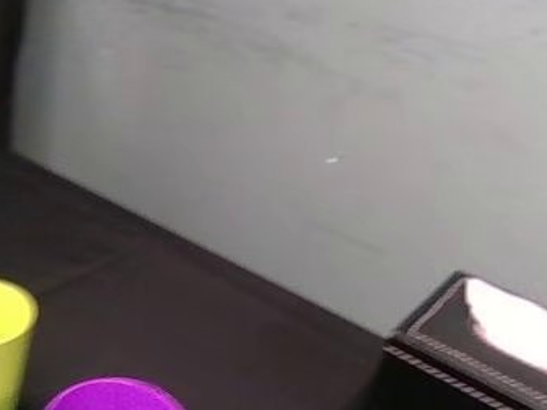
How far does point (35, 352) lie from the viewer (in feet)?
1.392

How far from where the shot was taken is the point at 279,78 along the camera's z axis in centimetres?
84.0

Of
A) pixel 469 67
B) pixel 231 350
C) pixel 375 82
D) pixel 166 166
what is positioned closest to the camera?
pixel 231 350

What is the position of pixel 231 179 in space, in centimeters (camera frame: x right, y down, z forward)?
(-5.9, -3.5, 91.2)

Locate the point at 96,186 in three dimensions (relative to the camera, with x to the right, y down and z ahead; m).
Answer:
(-0.294, -0.031, 1.058)

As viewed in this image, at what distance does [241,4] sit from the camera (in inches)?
33.33

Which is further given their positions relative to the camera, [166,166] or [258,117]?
[166,166]

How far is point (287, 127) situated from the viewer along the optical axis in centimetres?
84.9

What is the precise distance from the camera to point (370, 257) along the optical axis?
2.708 feet

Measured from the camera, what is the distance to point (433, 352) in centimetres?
36.4

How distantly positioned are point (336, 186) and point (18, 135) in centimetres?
62.0

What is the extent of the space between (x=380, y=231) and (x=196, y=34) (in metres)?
0.366

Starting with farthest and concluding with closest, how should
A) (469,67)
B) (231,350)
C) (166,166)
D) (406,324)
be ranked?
1. (166,166)
2. (469,67)
3. (231,350)
4. (406,324)

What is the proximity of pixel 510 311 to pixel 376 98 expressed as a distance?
0.424 m

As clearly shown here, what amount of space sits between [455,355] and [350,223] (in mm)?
467

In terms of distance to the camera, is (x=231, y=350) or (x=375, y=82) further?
(x=375, y=82)

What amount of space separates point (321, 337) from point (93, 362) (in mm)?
190

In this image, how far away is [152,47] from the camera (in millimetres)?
936

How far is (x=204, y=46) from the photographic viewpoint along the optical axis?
0.889 metres

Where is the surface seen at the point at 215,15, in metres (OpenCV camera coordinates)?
(-0.077, -0.249, 0.869)

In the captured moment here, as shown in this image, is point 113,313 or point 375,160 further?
point 375,160

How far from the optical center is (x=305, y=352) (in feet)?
1.643

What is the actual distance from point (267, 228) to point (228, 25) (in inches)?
10.83
